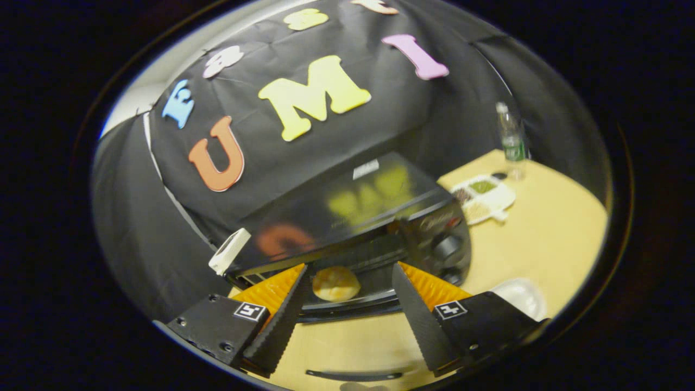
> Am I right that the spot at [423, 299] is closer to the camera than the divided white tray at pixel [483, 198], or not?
yes
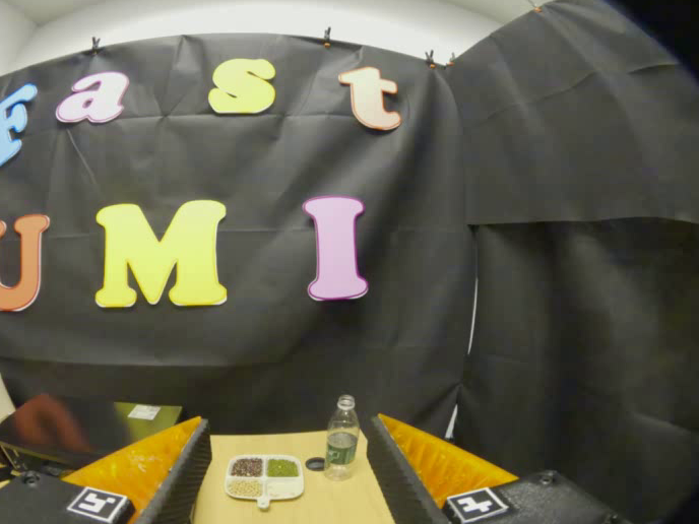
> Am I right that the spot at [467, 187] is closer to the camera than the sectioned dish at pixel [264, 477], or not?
no
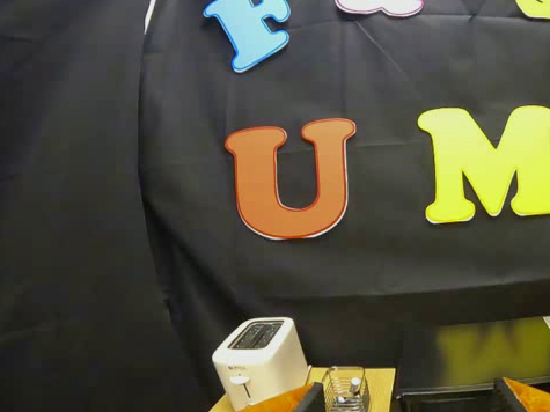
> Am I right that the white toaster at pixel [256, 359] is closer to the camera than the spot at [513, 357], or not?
no
